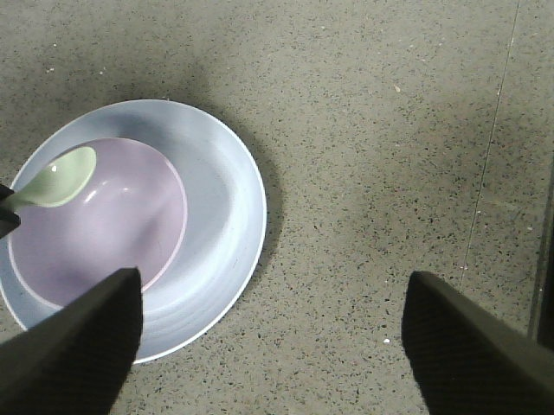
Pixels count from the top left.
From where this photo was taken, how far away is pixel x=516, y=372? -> 72 mm
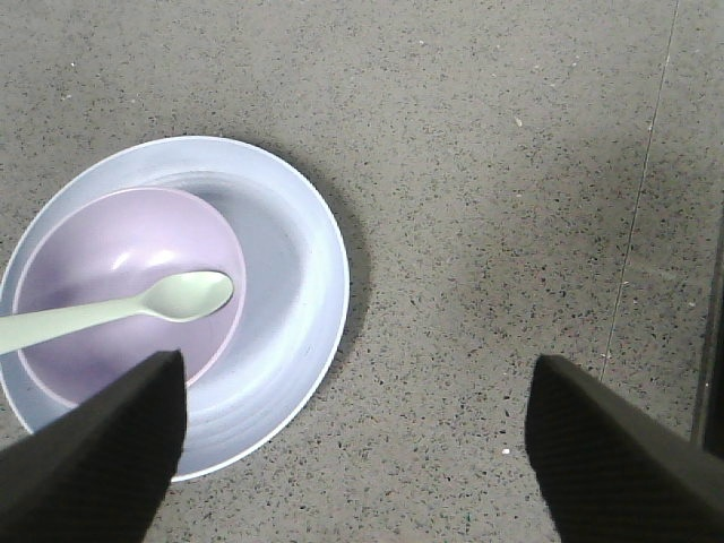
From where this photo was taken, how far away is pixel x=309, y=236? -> 376 mm
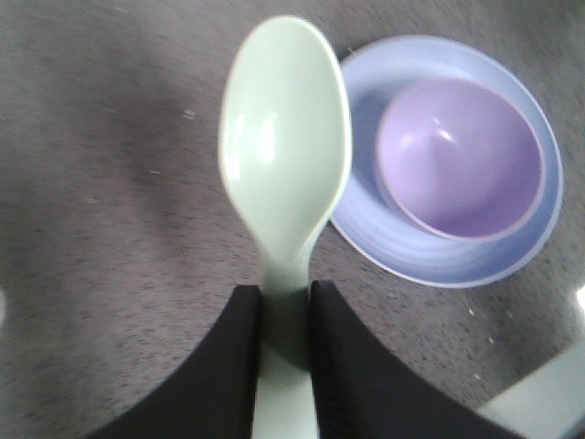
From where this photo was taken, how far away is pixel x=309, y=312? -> 111 mm
